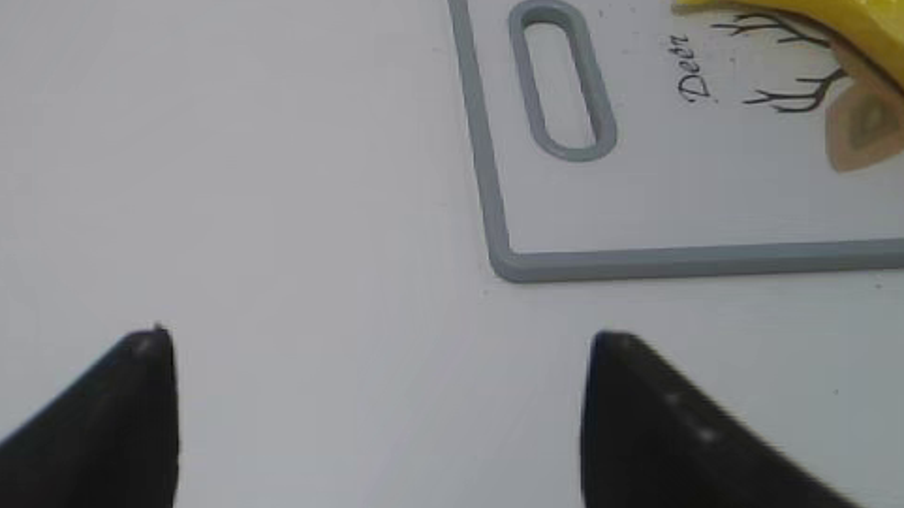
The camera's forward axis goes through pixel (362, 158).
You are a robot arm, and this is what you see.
How far is the yellow plastic banana from the closed-fingertip point along each camera axis (x right, y down, z forward)? Report x, y, z in centimetres, measured from the fingertips. (24.6, -9.5, 31.4)
